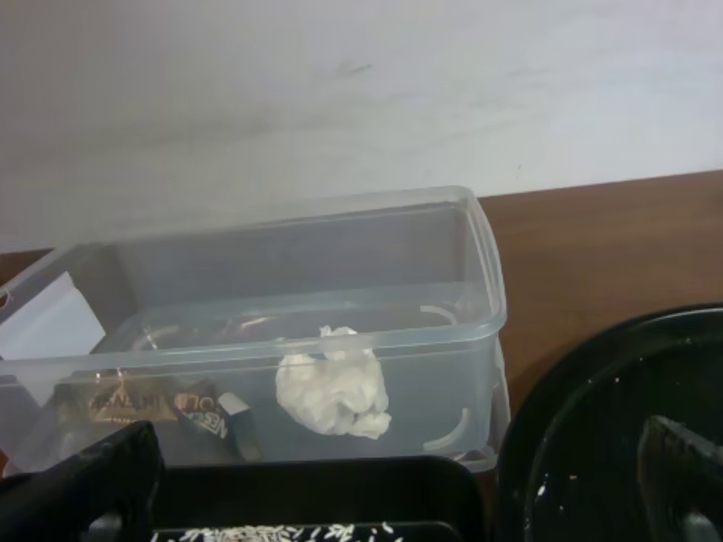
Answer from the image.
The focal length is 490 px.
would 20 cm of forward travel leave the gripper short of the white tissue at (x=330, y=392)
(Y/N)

N

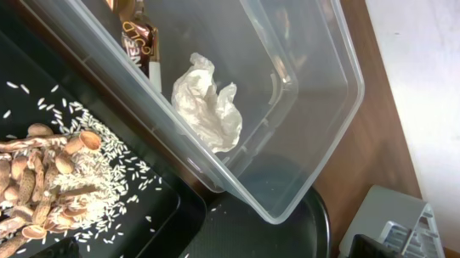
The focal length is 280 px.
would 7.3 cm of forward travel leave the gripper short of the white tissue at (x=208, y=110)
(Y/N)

Y

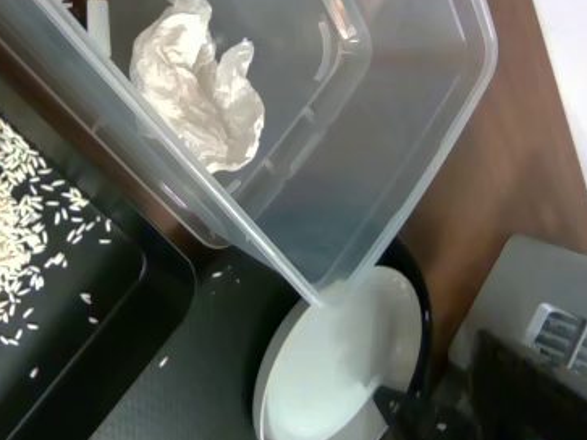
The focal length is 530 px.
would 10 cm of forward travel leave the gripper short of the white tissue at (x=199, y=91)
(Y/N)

Y

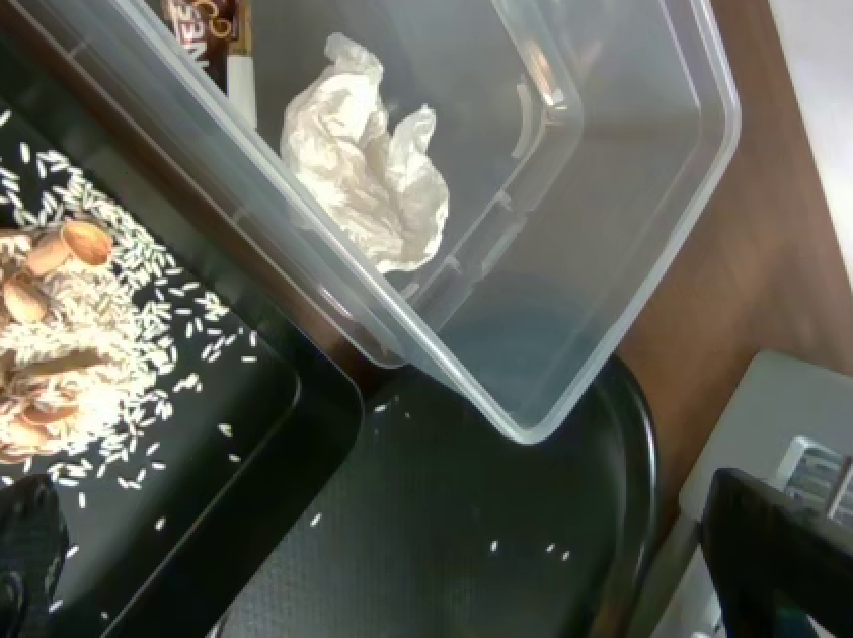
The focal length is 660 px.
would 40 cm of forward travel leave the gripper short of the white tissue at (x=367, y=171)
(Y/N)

N

